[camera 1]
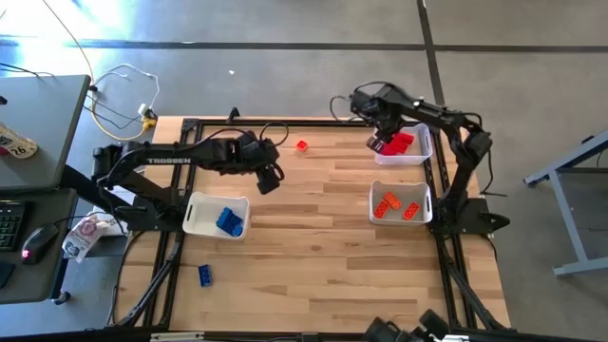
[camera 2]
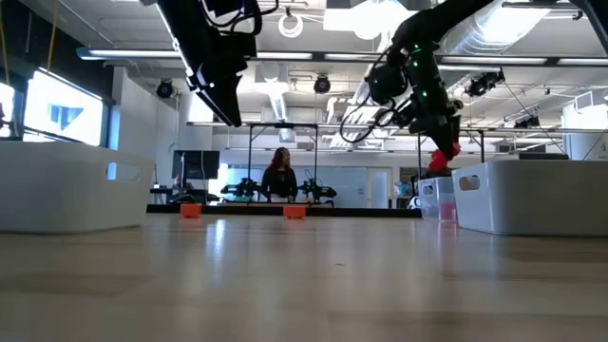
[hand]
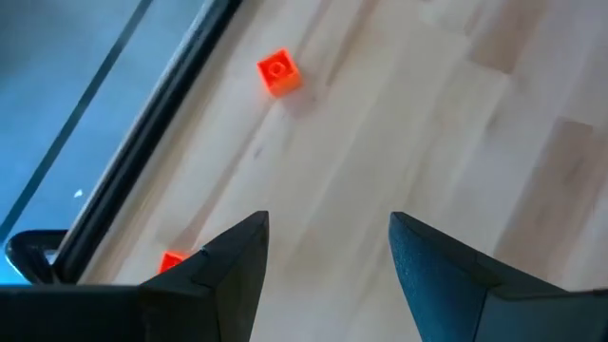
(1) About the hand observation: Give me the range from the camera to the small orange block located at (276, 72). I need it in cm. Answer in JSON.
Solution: {"result_cm": 28.1}
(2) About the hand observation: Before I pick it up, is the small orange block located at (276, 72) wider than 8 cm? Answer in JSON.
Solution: {"result": false}
